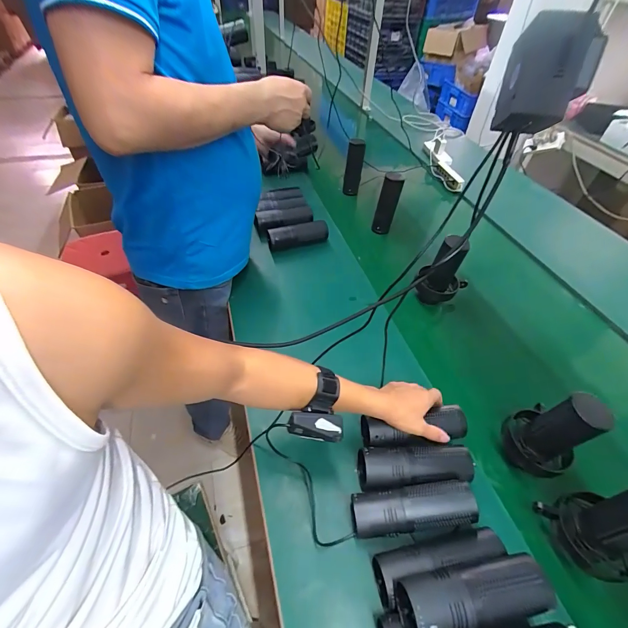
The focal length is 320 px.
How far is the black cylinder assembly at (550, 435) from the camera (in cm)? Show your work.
Edges: (503, 455), (614, 418)
Physical size ≈ 17.1 cm
Apparent size = sqrt((614 - 503)^2 + (455 - 418)^2) = 117 px
Distance = focal length * physical size / apparent size = 320 * 17.1 / 117 = 46.8 cm
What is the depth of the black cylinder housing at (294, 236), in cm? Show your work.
Edges: (268, 241), (328, 230)
Physical size ≈ 16.7 cm
Apparent size = sqrt((328 - 268)^2 + (241 - 230)^2) = 61 px
Distance = focal length * physical size / apparent size = 320 * 16.7 / 61 = 87.6 cm
